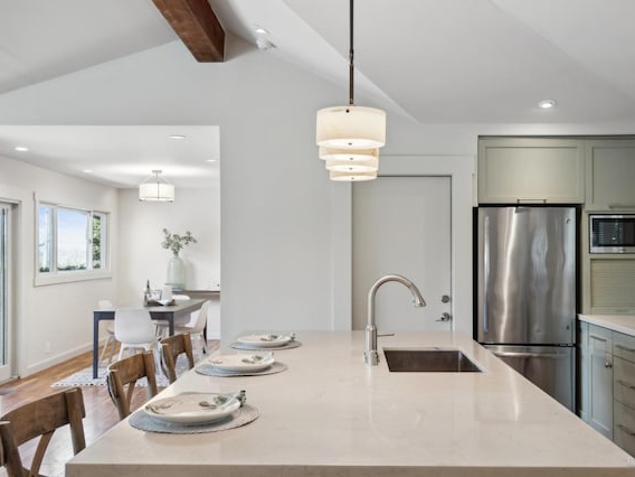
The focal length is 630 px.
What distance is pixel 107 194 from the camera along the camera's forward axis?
8.90 meters

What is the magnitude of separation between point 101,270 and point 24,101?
4506mm

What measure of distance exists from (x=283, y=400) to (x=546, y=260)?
3053mm

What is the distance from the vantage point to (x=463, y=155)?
4.54m

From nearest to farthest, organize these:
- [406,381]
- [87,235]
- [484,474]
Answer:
[484,474], [406,381], [87,235]

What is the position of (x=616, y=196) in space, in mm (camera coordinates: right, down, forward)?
(2104, -295, 4476)

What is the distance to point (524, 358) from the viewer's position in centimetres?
442

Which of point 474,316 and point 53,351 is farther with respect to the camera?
point 53,351

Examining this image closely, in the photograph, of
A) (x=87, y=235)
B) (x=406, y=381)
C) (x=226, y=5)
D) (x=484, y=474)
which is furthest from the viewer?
(x=87, y=235)

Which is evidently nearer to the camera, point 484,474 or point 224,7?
point 484,474

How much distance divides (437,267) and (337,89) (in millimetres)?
1484

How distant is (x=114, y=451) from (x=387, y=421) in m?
0.69

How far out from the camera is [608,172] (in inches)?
177

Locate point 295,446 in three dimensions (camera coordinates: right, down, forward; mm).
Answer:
(-51, 484, 1474)

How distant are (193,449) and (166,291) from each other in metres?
5.74

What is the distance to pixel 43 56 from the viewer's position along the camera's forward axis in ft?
13.7

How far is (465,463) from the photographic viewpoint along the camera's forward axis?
1364 millimetres

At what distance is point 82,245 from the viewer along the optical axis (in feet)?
27.1

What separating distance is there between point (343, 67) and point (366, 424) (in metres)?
2.84

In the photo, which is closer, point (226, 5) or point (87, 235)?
point (226, 5)

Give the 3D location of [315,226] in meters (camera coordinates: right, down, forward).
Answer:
(-0.01, -0.09, 4.58)

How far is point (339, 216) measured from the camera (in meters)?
4.53

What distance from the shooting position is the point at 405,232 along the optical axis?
4631mm
